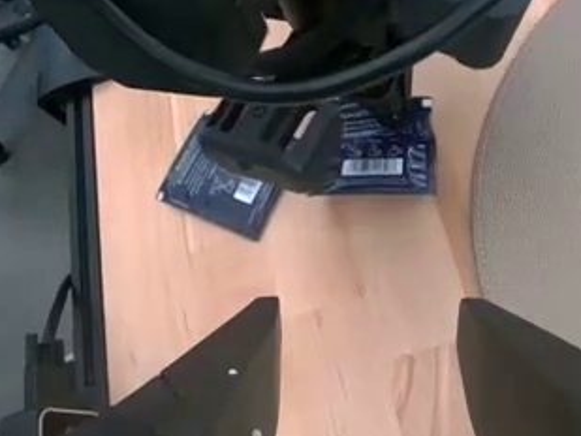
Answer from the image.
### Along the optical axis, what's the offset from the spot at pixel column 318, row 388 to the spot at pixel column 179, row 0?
-5.6in

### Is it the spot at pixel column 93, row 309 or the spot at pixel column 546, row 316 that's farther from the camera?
the spot at pixel column 93, row 309

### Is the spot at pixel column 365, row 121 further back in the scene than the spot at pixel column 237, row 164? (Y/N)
Y

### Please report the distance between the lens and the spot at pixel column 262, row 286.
12.8in

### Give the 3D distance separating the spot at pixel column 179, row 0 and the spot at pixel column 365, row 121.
7.2in

